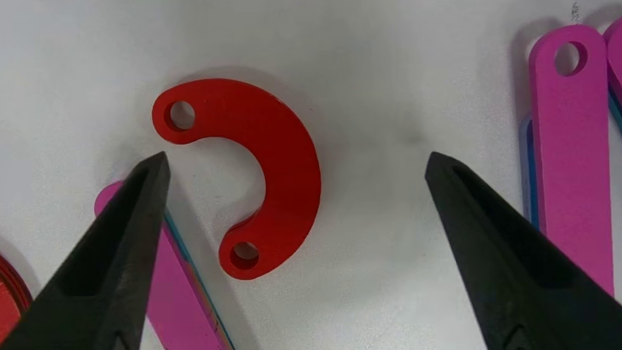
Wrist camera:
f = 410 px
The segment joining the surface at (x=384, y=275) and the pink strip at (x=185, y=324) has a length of 2.8 in.
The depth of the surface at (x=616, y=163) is 5.7 in.
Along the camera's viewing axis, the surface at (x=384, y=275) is 5.8 in out.
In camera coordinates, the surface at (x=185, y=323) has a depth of 5.3 in.
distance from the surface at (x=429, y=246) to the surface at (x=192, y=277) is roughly 3.3 in
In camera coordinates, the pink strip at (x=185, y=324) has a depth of 5.3 in.
